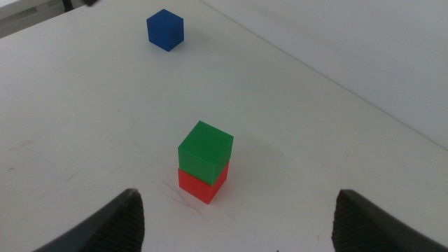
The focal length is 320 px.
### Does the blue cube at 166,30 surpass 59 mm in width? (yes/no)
Yes

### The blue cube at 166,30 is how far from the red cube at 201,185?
About 321 mm apart.

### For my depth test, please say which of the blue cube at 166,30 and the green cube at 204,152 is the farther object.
The blue cube.

